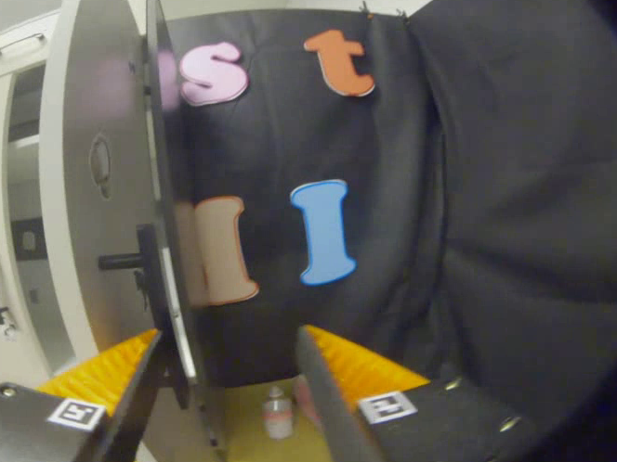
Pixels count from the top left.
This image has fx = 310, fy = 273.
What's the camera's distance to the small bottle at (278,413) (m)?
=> 0.460
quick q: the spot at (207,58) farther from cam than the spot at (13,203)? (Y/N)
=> Y
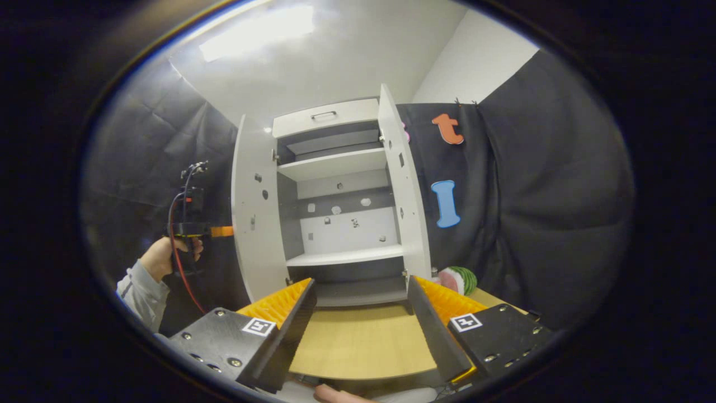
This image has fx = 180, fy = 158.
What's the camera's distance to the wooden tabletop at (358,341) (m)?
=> 0.353
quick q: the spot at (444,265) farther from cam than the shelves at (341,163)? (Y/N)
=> Y
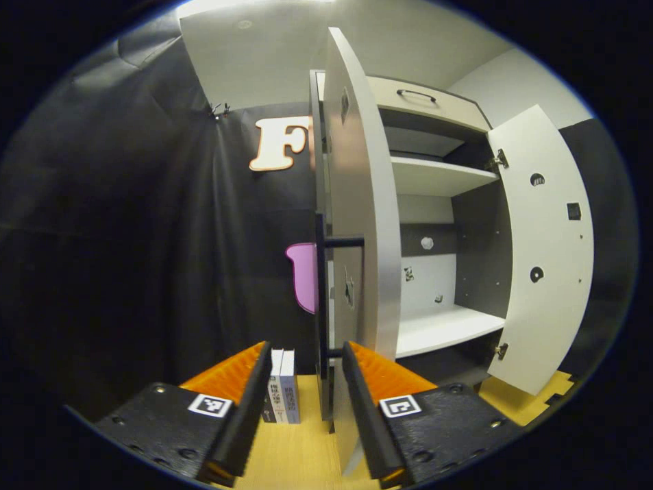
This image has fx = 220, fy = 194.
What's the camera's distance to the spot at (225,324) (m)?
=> 0.700
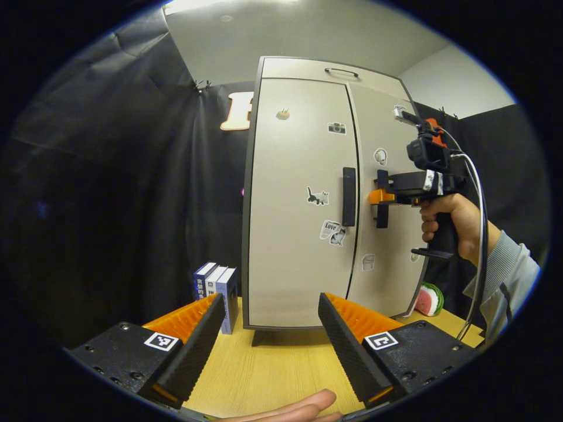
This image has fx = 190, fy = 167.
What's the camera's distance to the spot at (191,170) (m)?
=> 0.810
